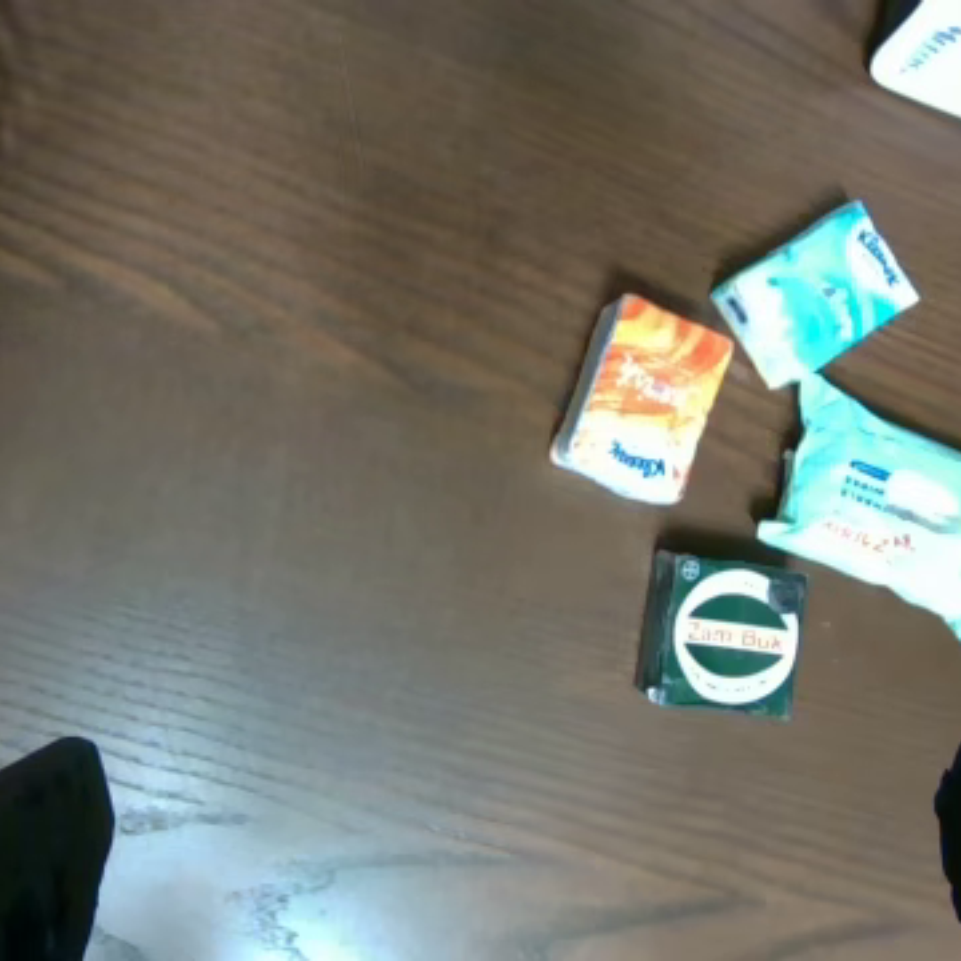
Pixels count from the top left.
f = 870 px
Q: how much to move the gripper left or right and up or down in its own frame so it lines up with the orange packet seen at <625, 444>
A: Right by 4.4 centimetres, then down by 6.8 centimetres
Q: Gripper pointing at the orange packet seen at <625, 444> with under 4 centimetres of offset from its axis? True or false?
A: False
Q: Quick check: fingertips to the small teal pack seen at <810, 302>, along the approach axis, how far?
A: 29.3 centimetres
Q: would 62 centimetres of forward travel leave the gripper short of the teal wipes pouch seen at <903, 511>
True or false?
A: False
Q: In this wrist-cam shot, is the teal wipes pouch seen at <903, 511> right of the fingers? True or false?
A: True
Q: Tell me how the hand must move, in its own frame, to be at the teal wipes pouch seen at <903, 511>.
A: Right by 16.5 centimetres, then down by 10.2 centimetres, then forward by 25.7 centimetres
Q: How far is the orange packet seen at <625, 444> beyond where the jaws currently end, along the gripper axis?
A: 24.9 centimetres
